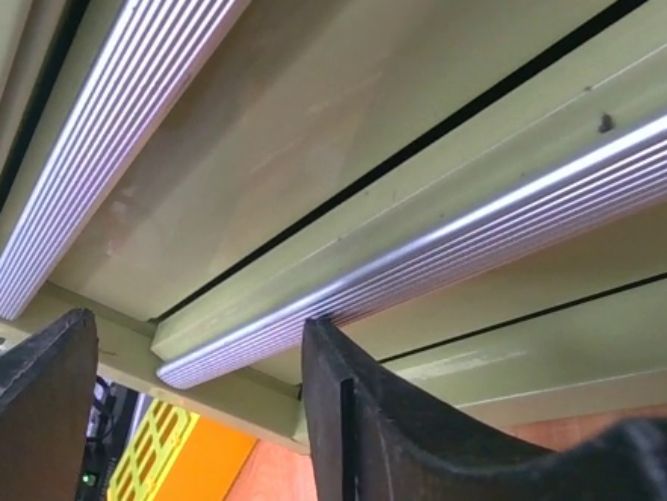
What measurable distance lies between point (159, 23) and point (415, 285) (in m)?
0.068

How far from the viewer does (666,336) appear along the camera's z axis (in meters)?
0.157

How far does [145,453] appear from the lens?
0.319 meters

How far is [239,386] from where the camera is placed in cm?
21.4

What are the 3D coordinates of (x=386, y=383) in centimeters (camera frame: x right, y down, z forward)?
(0.7, 2.0, 10.0)

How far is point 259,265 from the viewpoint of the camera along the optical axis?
16.0 cm

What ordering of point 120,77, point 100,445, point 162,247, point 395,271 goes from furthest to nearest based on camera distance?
point 100,445, point 162,247, point 395,271, point 120,77

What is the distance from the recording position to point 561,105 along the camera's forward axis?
10.0 centimetres

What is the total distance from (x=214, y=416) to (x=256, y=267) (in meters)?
0.075

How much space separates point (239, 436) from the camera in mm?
290

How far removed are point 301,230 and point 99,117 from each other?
0.191ft

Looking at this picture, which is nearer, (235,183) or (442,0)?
(442,0)

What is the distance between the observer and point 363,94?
0.114 metres

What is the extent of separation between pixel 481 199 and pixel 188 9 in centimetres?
5.4

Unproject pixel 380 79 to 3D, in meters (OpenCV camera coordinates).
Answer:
(0.007, -0.028, 0.111)

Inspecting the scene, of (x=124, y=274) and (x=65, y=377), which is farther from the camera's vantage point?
(x=124, y=274)

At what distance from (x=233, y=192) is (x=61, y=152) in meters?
0.041

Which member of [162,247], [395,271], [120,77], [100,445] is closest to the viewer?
[120,77]

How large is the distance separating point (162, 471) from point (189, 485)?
0.045 ft

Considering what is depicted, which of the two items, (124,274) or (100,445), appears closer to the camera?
(124,274)

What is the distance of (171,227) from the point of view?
6.12 inches

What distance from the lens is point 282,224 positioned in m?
0.149

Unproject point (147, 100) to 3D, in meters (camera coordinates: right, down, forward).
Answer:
(-0.029, -0.023, 0.098)
